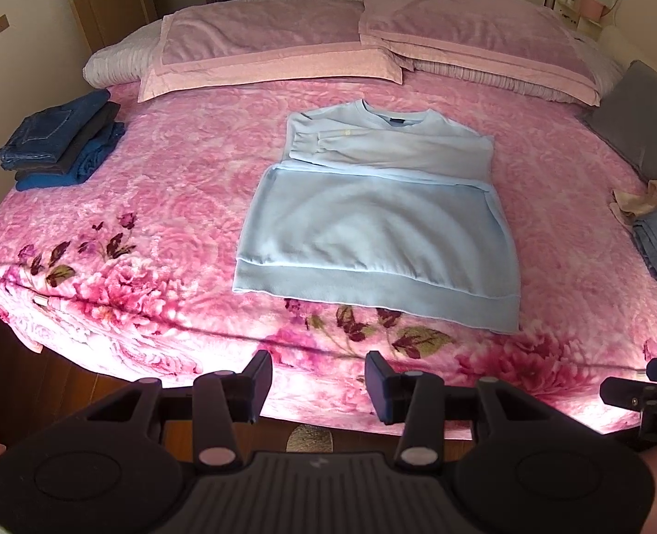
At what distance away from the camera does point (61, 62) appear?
1.286 metres

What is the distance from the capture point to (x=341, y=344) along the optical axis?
450 mm

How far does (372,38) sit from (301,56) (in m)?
0.199

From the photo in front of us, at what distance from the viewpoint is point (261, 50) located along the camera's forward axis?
79.6cm

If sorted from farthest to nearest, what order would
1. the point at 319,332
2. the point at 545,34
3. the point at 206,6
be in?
the point at 206,6
the point at 545,34
the point at 319,332

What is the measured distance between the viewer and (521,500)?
0.140 ft

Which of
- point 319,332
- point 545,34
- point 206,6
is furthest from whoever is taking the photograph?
point 206,6

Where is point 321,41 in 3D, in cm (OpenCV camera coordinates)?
(-1.4, -61.3, 78.6)

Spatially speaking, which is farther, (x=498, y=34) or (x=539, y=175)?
(x=498, y=34)

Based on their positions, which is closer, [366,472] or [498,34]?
[366,472]

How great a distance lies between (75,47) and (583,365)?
8.614ft

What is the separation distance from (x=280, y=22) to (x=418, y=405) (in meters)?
1.058

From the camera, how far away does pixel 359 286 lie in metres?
0.488

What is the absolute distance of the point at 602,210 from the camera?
1.957 ft

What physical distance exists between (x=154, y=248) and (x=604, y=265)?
84.3 centimetres

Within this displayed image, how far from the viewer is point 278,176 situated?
2.083 ft

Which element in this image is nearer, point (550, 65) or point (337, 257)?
point (337, 257)

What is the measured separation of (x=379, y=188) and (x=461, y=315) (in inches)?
10.76

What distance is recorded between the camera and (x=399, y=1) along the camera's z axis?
78.8 cm

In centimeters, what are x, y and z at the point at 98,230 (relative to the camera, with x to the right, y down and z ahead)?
(-45.5, -7.5, 56.9)

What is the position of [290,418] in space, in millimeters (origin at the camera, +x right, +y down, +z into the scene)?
(-78, 315, 662)

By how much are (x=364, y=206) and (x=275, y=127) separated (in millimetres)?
343

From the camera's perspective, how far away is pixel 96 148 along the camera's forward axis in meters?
0.667
